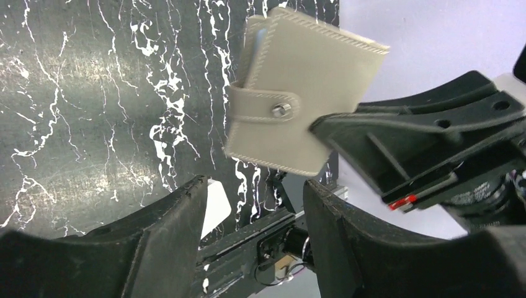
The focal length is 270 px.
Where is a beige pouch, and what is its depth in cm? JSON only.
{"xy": [306, 74], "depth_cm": 15.5}
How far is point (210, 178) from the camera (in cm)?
45.0
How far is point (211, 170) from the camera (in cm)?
45.1
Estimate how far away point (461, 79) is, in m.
0.190
